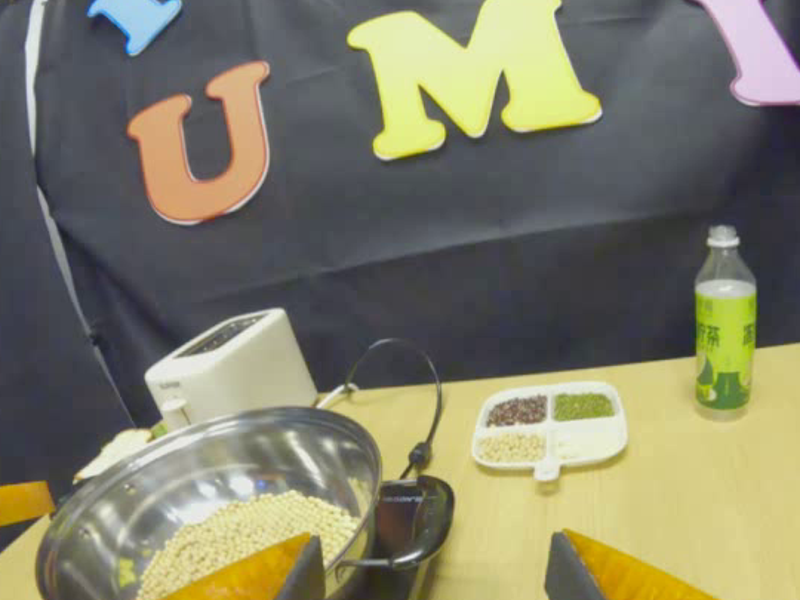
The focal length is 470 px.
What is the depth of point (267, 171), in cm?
69.7
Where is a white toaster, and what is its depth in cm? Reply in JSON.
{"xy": [233, 369], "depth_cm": 48.6}
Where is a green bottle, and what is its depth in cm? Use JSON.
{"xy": [728, 285], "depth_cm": 37.0}
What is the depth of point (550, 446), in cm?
44.4
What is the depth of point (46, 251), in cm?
64.5
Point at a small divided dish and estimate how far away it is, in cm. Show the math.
Position in the image: (556, 440)
Endpoints: (471, 440), (626, 424)
Size in the image = sqrt((626 - 471)**2 + (440 - 424)**2) = 156 px
Physical size ~ 16.2 cm
Distance = focal length * physical size / size in the image = 470 * 16.2 / 156 = 48.8 cm
